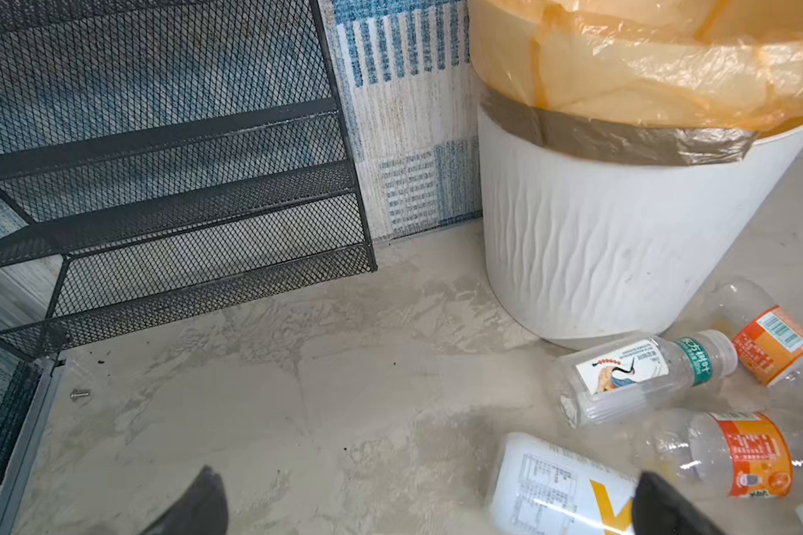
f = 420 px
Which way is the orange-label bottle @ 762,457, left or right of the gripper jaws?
Right

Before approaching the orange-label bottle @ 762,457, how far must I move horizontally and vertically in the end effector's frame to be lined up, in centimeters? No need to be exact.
Right 24 centimetres, down 17 centimetres

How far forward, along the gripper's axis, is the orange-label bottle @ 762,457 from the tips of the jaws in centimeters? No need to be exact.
14 centimetres

